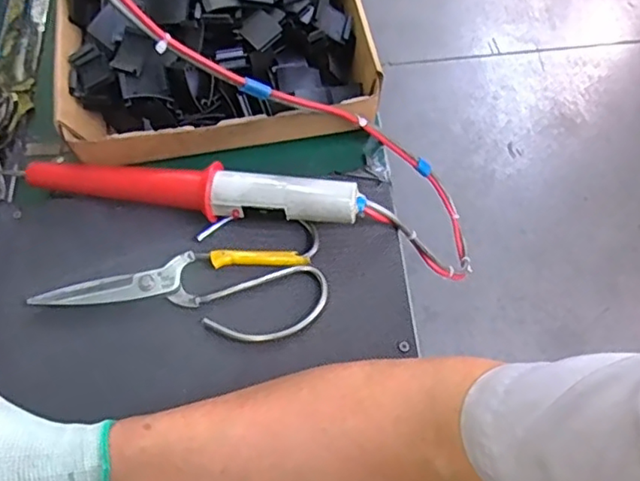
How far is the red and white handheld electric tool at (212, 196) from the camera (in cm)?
44.1
